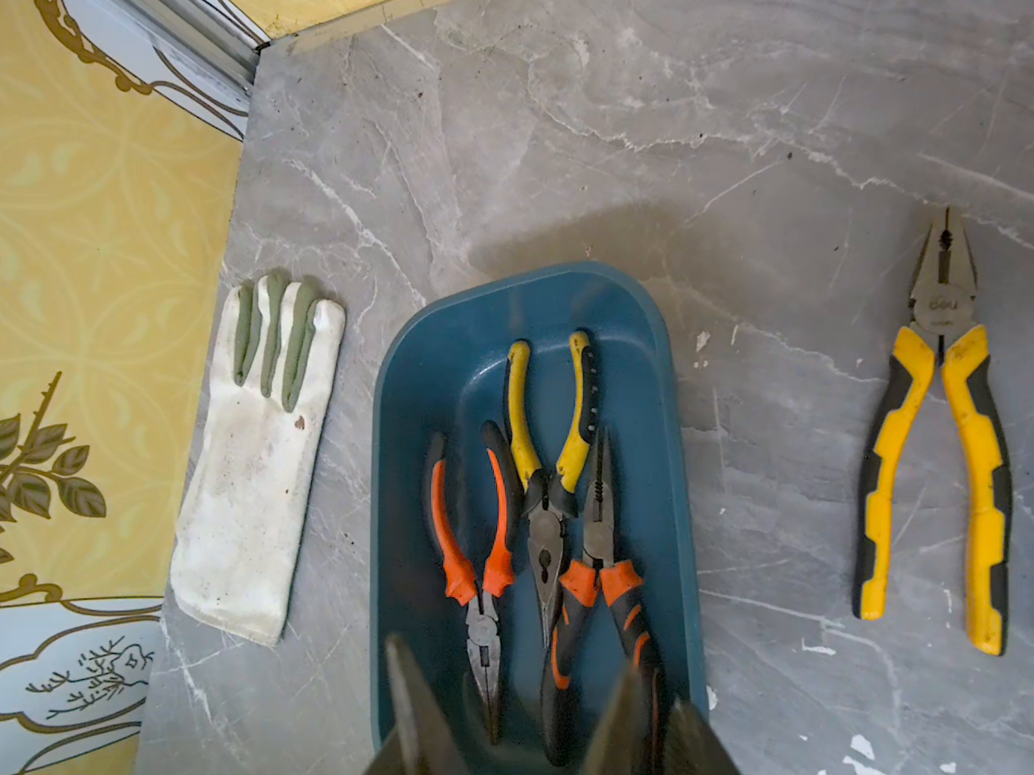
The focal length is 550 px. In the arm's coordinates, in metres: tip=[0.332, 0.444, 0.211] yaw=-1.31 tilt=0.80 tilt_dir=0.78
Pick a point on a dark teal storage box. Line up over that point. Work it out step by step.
Dark teal storage box: at (389, 436)
Where the gripper would land: (542, 735)
Gap right in the image: about -0.161 m
Gap up in the image: about 0.083 m
Image right, in the arm's axes = (cos(yaw), sin(yaw)) = (cos(-1.31), sin(-1.31)) = (0.258, -0.966)
Image up, in the arm's axes = (-sin(yaw), cos(yaw)) = (0.966, 0.258)
Move = gap right * image right + gap up * image up = -0.161 * (0.258, -0.966) + 0.083 * (0.966, 0.258) = (0.039, 0.177) m
New position = tip + move = (0.332, 0.444) + (0.039, 0.177) = (0.371, 0.621) m
Distance to move = sqrt(0.039^2 + 0.177^2) = 0.181 m
Lined up to begin with (within 0.02 m)? 0.181 >= 0.02, so no
